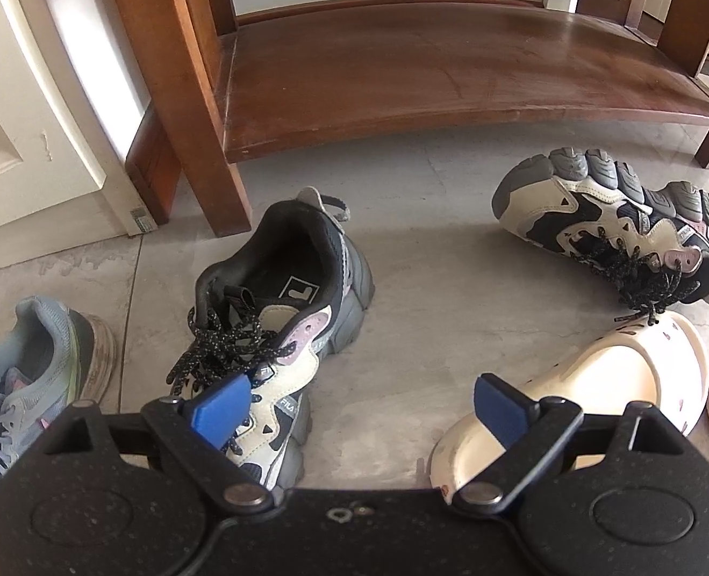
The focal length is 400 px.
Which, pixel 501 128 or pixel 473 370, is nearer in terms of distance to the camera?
pixel 473 370

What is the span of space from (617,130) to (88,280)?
23.89 inches

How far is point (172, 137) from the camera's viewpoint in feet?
0.832

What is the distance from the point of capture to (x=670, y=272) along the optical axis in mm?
226

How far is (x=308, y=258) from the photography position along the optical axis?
0.259m

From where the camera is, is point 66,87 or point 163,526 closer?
point 163,526

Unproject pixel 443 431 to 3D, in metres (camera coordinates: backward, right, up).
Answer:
(-0.255, 0.059, -0.096)

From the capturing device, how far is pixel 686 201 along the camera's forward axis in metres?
0.242

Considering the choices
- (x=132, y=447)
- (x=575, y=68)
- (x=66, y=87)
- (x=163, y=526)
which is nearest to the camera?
(x=163, y=526)

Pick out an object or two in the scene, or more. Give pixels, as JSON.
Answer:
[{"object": "grey-blue sneaker", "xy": [12, 380]}]

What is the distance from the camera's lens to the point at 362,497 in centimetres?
6.2

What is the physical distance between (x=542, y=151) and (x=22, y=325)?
1.654 ft

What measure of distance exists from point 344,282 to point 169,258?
188 millimetres

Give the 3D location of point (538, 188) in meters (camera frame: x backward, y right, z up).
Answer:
(-0.254, 0.126, 0.069)

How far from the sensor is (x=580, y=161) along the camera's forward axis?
0.246 meters

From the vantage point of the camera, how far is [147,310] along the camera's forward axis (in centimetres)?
30.9

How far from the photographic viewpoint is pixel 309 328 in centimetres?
20.8

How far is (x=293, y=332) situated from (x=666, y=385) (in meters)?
0.214
